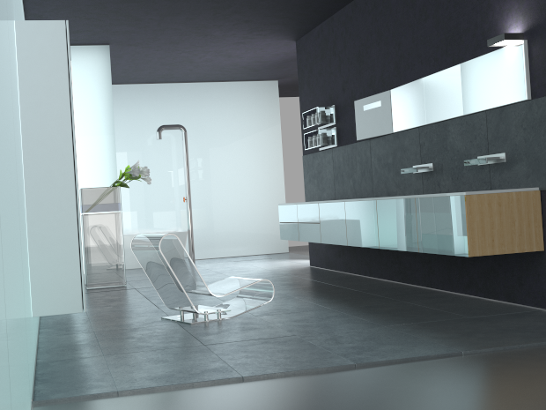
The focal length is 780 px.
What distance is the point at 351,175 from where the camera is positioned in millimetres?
11109

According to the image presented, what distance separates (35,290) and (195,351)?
1.28 meters

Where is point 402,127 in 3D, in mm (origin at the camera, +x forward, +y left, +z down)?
(9422, -1550, -928)

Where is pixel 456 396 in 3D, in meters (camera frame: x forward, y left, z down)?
(4.31, -1.00, 1.04)

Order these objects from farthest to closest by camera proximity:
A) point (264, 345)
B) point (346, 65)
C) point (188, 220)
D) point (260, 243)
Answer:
1. point (260, 243)
2. point (188, 220)
3. point (346, 65)
4. point (264, 345)

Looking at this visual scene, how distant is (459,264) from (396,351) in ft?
10.3

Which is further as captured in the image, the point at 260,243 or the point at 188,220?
the point at 260,243

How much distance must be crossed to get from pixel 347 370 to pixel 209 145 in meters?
11.9

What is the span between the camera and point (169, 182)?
1638cm

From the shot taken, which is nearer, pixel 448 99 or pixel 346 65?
pixel 448 99

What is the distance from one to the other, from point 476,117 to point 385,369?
11.9 ft

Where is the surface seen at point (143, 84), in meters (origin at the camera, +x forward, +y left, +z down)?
(16.25, 2.73, -2.53)

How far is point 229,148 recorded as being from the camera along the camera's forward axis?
16758 millimetres

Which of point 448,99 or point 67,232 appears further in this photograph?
point 448,99

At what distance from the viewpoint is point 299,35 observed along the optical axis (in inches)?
501

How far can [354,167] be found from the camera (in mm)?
10999

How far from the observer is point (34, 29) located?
5.77 m

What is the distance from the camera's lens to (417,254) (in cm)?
934

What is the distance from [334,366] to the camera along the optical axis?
16.9 feet

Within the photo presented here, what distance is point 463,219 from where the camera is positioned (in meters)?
6.82

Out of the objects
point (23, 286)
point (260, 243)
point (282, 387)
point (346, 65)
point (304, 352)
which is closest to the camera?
point (23, 286)

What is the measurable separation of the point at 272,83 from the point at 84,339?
11030mm

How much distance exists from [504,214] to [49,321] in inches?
184
